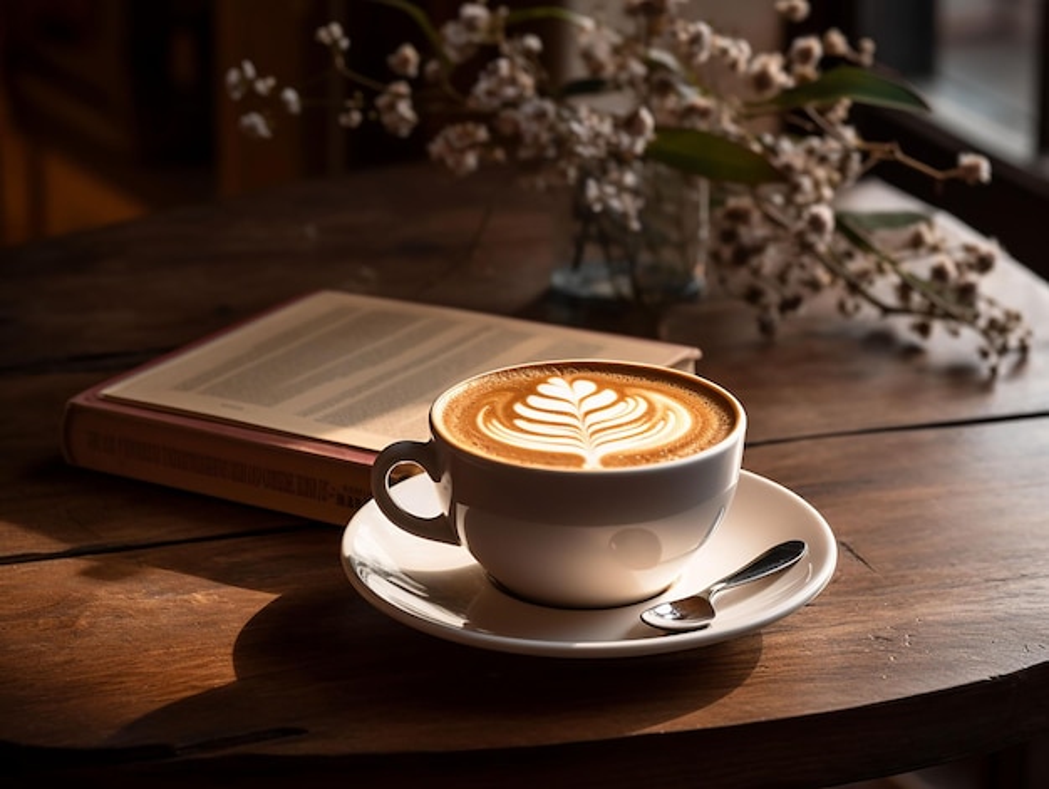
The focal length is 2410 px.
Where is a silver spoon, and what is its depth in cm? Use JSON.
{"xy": [701, 600], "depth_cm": 75.5}
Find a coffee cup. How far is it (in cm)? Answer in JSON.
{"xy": [573, 474], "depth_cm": 72.6}
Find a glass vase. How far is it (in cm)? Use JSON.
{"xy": [642, 247], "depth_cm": 111.7}
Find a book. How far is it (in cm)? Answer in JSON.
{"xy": [309, 396], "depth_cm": 90.8}
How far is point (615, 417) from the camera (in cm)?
77.5
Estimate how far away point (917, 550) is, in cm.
83.7
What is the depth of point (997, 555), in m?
0.831
